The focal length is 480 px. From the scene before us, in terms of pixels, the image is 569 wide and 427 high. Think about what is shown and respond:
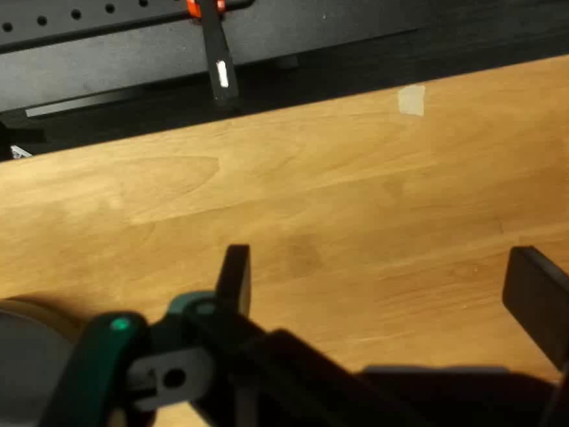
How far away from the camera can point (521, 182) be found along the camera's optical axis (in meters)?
0.431

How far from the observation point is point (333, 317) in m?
0.435

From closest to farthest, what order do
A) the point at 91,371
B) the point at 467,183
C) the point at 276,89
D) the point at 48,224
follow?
the point at 91,371
the point at 48,224
the point at 467,183
the point at 276,89

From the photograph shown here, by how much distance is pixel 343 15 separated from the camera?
41.2 cm

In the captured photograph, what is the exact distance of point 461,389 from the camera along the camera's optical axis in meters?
0.091

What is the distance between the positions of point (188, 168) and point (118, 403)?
323 millimetres

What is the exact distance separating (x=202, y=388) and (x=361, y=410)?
0.176ft

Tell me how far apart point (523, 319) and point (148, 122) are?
46.66 inches

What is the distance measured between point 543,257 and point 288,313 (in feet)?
1.003

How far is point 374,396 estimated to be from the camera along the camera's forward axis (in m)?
0.077

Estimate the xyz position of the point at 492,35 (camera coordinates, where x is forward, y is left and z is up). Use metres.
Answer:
(1.316, -0.576, 0.494)

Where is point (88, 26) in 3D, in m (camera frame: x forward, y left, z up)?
(0.377, 0.155, 0.148)

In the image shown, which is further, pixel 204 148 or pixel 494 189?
pixel 494 189

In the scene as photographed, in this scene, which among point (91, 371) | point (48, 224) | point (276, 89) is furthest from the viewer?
point (276, 89)

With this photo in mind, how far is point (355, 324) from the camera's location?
17.27 inches

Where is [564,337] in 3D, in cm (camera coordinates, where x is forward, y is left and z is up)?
(12.7, -7.5, -3.3)

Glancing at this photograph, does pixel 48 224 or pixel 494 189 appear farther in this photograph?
pixel 494 189

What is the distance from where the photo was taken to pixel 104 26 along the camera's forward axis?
37.8 cm

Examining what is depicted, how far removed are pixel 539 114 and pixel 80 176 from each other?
1.308ft

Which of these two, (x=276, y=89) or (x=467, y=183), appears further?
(x=276, y=89)

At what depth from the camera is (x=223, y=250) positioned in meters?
0.414

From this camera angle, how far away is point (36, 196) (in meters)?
0.390

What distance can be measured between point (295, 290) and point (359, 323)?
0.068m
